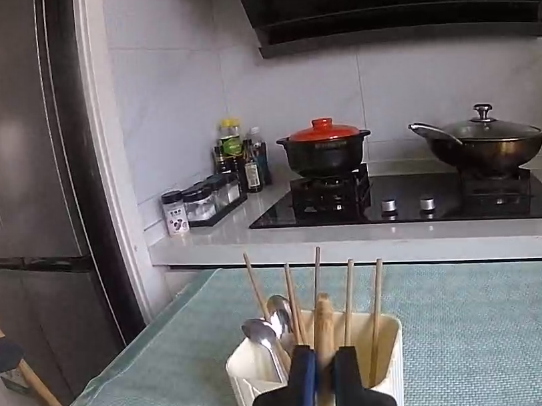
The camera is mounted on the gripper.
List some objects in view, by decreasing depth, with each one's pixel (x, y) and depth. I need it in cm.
black pot with red lid: [327, 148]; 102.2 cm
metal spoon: [278, 307]; 47.1 cm
metal spoon: [259, 331]; 44.8 cm

